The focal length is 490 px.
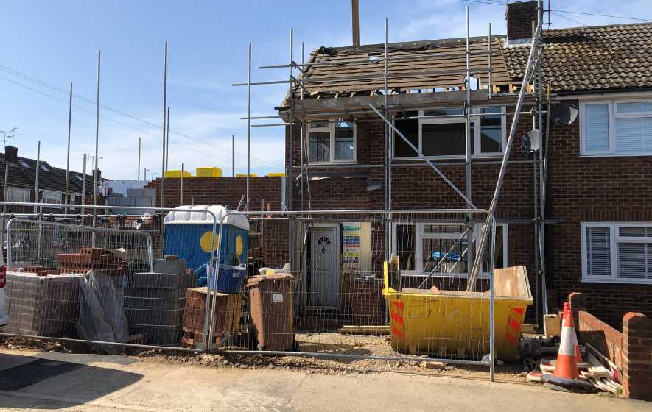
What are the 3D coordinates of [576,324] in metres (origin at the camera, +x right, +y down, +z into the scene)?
(3.82, 1.81, 7.52)

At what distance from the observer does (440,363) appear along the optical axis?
6641mm

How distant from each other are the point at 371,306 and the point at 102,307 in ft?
15.8

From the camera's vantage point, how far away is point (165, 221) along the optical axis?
9.98 metres

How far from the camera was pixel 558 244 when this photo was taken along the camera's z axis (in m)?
9.83

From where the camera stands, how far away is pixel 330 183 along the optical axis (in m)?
11.2

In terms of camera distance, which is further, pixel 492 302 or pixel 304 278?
pixel 304 278

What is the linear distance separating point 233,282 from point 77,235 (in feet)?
12.6

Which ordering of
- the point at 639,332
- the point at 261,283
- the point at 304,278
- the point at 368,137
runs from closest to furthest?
the point at 639,332, the point at 261,283, the point at 304,278, the point at 368,137

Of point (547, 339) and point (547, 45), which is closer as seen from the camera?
point (547, 339)

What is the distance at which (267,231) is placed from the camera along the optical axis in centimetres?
1168

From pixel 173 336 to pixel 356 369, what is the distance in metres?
2.82

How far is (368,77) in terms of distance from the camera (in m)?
9.98

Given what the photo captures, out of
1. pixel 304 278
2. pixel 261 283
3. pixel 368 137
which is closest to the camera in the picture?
pixel 261 283

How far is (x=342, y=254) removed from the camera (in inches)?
433

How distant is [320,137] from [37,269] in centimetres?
640

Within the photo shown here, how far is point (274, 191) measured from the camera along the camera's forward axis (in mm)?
15391

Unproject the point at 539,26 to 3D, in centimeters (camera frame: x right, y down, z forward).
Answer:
(362, -305, 835)

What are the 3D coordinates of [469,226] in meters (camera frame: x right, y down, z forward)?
(2.65, 0.37, 9.08)

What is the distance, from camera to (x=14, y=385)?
560 cm

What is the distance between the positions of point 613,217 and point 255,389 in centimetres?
783

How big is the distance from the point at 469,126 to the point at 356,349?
4.86 m

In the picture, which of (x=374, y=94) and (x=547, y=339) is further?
(x=374, y=94)
